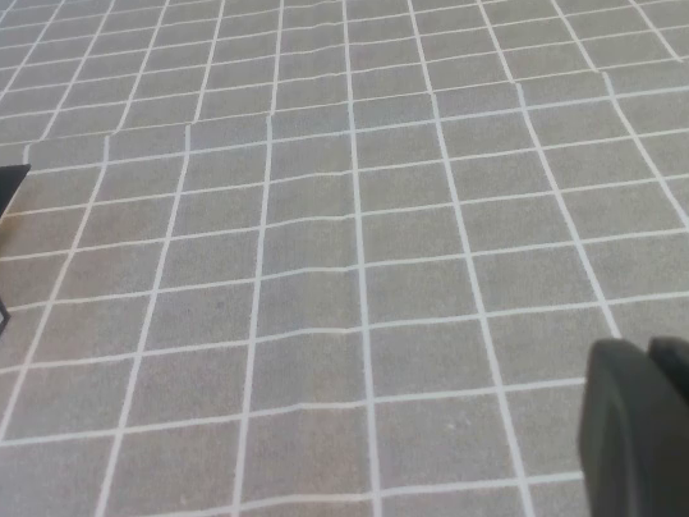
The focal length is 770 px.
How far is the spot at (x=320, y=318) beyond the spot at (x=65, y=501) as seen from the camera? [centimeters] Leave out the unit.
5.7
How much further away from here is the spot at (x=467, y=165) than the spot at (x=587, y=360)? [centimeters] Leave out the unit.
11.1
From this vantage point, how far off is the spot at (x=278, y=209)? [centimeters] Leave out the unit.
40.0
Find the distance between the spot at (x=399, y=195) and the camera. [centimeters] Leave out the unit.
39.8
